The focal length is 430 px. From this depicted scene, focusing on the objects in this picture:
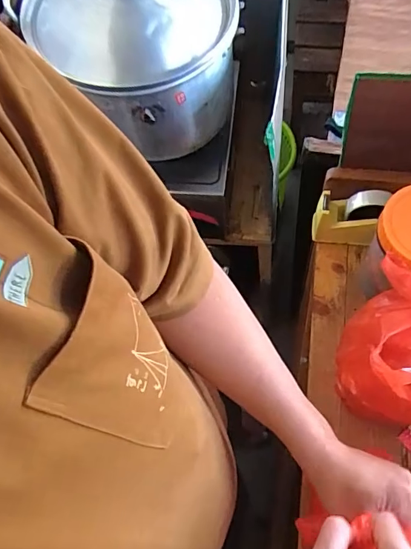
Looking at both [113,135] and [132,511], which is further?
[113,135]

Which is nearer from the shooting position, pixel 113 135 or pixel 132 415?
pixel 132 415

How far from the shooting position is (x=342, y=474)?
0.36 metres

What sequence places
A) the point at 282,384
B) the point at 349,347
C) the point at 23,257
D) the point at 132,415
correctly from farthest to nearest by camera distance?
the point at 349,347
the point at 282,384
the point at 132,415
the point at 23,257

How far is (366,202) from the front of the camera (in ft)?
2.26

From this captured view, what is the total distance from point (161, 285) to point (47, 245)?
0.15 m

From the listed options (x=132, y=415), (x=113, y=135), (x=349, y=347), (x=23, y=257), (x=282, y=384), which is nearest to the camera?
(x=23, y=257)

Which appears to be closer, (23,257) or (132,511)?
(23,257)

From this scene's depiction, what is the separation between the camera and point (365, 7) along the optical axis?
109.8 centimetres

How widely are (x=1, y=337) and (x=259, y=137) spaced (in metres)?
0.87

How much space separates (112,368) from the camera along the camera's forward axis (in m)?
0.24

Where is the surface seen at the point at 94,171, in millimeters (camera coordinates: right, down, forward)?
(-63, -58, 278)

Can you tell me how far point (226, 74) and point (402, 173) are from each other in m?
0.33

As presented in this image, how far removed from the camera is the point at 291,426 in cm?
38.5

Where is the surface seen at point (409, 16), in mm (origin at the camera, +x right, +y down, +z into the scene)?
(493, -601, 1063)

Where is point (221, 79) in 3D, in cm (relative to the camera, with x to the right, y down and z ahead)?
(3.5, -31.0, 76.0)

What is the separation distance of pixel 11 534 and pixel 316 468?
0.27m

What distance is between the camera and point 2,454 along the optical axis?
7.55 inches

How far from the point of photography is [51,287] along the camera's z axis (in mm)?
231

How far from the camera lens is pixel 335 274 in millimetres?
719

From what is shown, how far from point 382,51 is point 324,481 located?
100.9 centimetres

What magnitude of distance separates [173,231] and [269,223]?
58.3cm

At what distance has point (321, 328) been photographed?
69.2 cm
